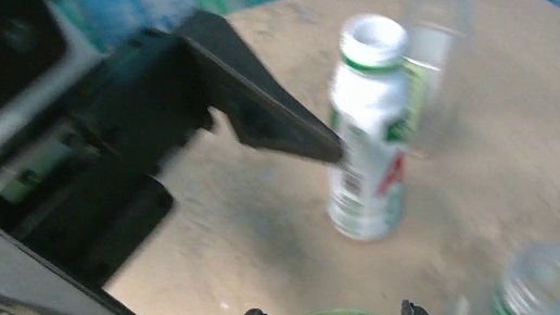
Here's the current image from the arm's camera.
What width must the gripper clear to close on the white cap located at x=374, y=40 in mm? Roughly is fine. Answer: ~39 mm.
Estimate the distance from the camera to the white bottle located at x=369, y=90. Use mm. Roughly is fine. Answer: ~268 mm.
how far away is the white cap located at x=374, y=40 from the white bottle located at x=369, y=90
Use mm. Roughly is fine. Answer: ~31 mm.
